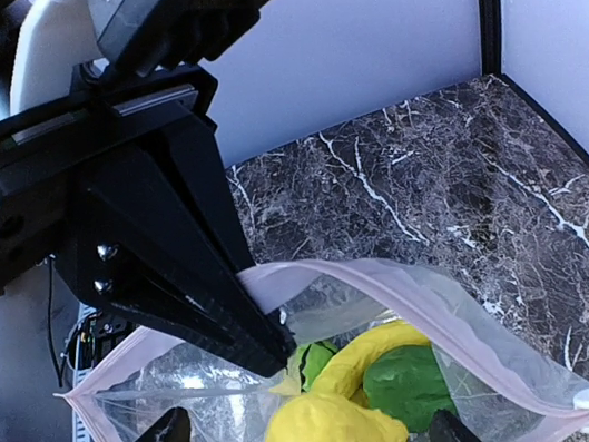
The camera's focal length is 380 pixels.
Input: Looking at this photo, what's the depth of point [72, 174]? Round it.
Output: about 8 cm
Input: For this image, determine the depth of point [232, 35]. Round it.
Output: about 8 cm
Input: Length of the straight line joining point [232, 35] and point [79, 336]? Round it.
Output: about 61 cm
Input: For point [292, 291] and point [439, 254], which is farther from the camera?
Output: point [439, 254]
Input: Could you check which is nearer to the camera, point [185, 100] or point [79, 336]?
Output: point [185, 100]
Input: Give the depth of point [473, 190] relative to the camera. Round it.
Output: about 47 cm
